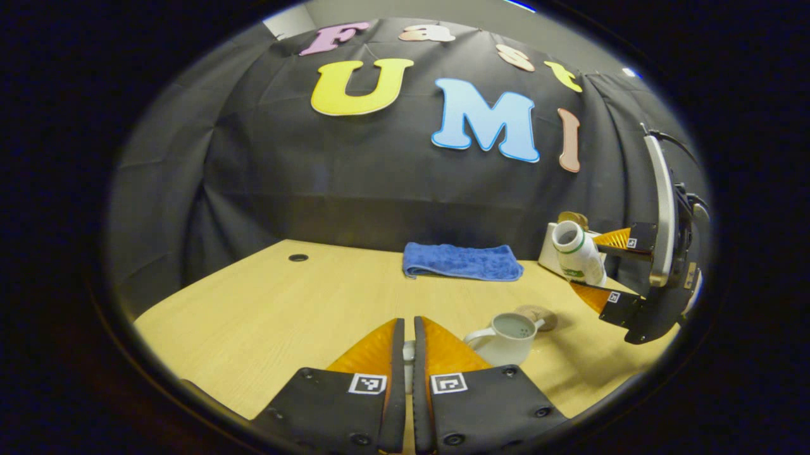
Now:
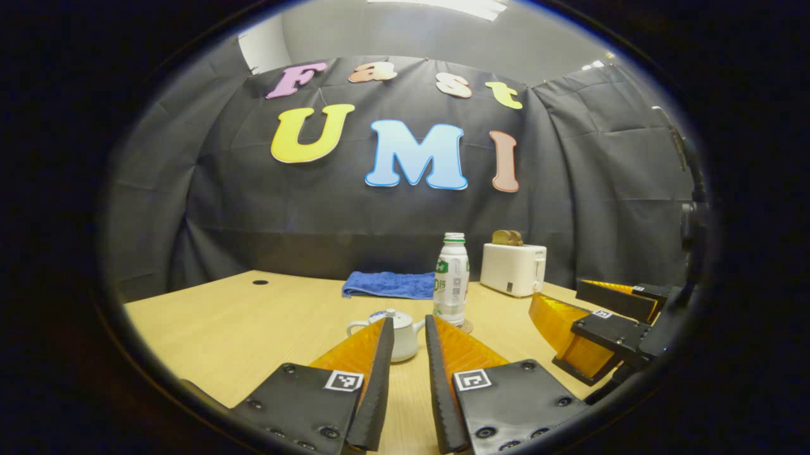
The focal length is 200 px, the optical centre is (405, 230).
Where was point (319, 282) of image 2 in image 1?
[371, 254]
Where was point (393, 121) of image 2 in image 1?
[459, 80]
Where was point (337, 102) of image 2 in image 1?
[391, 57]
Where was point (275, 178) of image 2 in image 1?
[317, 134]
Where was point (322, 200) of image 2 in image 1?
[378, 159]
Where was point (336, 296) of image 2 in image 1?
[397, 275]
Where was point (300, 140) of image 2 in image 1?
[348, 92]
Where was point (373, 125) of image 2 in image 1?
[438, 82]
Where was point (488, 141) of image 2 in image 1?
[556, 118]
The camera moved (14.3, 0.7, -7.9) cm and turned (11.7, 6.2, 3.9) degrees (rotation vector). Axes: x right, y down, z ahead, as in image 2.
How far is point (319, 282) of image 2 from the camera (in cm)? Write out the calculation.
Same point in image 1: (371, 254)
Lens distortion: too large to triangulate
Depth ≈ 63.9 cm
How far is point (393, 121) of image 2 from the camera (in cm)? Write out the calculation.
Same point in image 1: (459, 80)
Lens distortion: too large to triangulate
Depth ≈ 71.4 cm
